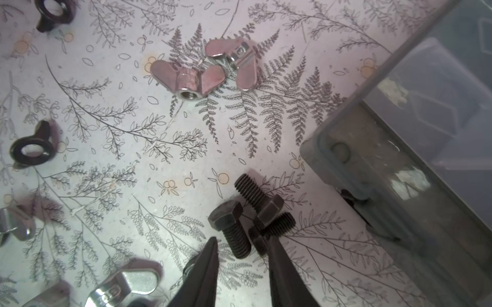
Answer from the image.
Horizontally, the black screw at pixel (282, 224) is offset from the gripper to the right.
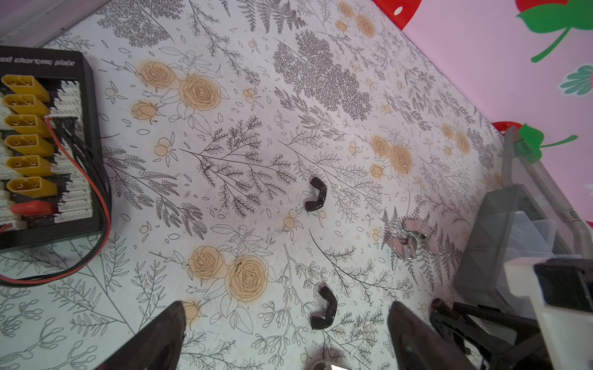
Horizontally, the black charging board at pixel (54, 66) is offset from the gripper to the left.
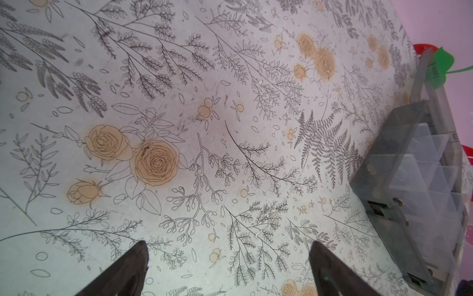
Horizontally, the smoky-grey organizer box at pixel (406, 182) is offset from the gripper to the right.
